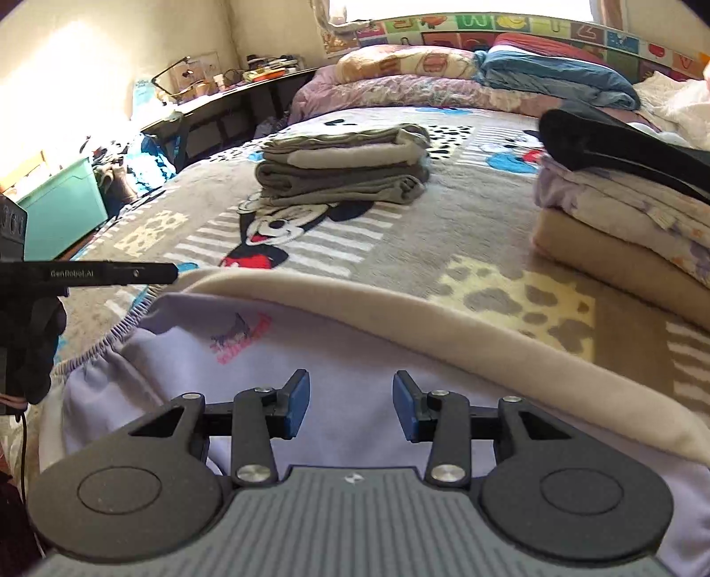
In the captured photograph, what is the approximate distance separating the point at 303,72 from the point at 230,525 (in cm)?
196.9

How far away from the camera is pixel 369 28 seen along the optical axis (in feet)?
3.951

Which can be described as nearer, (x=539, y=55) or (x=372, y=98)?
(x=539, y=55)

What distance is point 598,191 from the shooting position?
0.713ft

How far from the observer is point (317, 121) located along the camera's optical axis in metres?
1.006

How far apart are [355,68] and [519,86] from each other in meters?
0.661

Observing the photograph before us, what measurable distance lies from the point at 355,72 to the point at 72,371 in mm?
1359

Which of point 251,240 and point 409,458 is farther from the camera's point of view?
point 251,240

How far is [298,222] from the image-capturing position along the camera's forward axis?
408mm

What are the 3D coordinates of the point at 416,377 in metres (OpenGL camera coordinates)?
(0.043, -0.051, -0.209)

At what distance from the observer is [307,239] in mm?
371

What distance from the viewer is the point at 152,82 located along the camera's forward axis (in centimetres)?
124.7

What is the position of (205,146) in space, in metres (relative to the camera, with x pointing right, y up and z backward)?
(-0.920, 0.969, -1.790)

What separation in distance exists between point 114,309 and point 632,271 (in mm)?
569

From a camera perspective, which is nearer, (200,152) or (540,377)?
(540,377)

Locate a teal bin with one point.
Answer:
[62, 218]

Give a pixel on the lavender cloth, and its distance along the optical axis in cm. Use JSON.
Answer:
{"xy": [355, 355], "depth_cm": 22.9}

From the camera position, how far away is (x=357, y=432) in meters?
0.187

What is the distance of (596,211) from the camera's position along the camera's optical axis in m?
0.223
